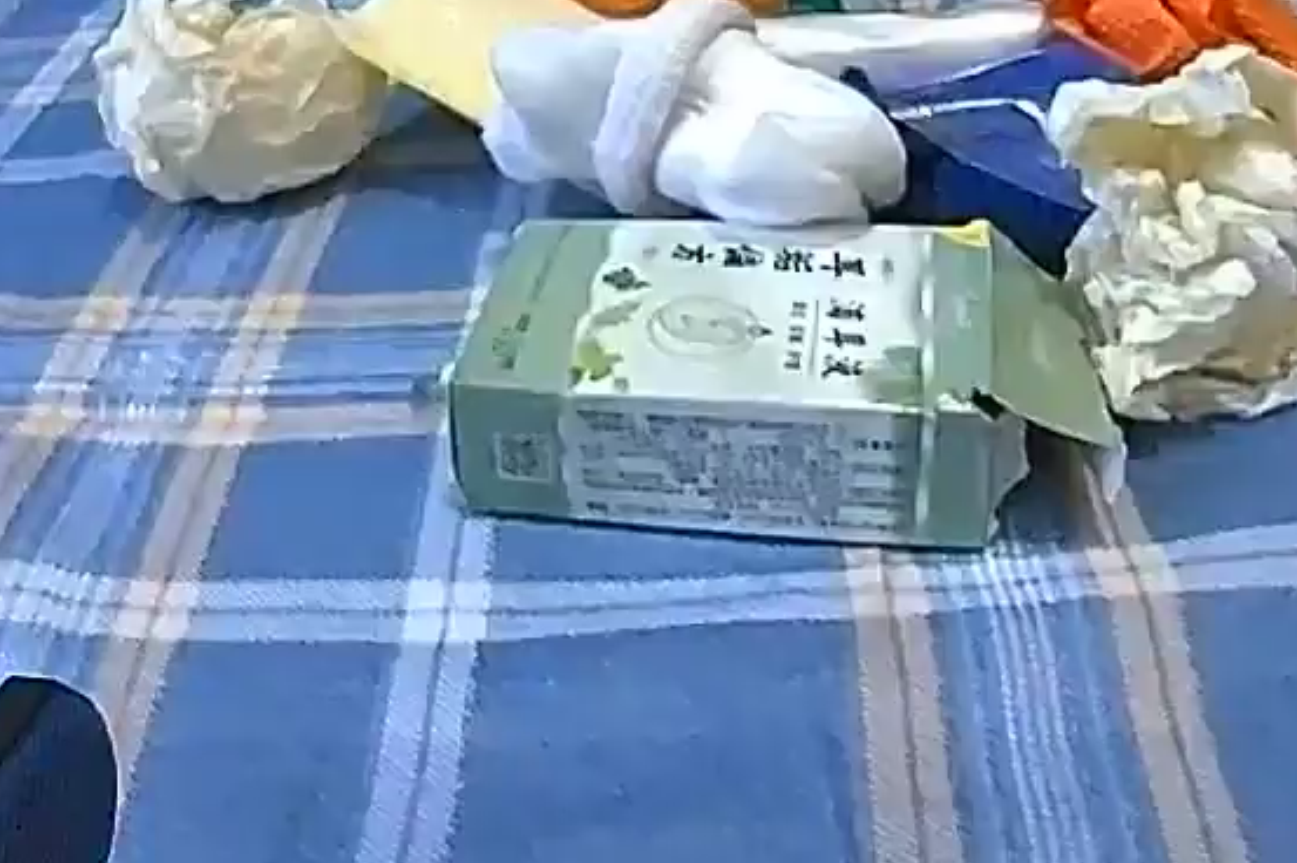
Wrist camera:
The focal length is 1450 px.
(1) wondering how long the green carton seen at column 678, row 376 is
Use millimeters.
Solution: 103 millimeters.
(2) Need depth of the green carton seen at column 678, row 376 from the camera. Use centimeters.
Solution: 22.1 centimeters.
